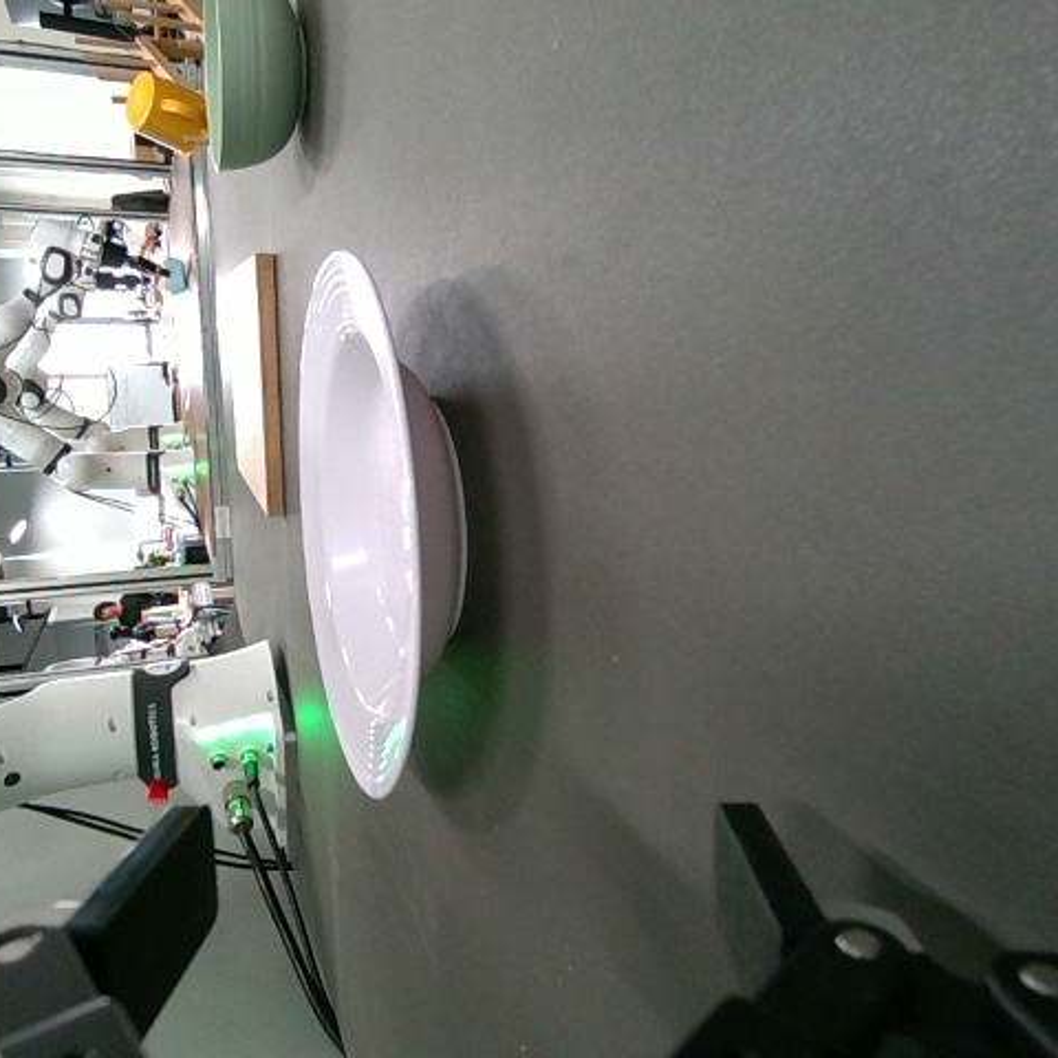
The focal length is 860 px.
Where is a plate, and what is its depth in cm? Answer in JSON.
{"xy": [382, 490], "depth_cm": 38.7}
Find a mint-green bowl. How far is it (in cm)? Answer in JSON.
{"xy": [256, 54], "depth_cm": 51.5}
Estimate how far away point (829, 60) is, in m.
0.14
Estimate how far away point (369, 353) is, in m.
0.35
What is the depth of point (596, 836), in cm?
23.5
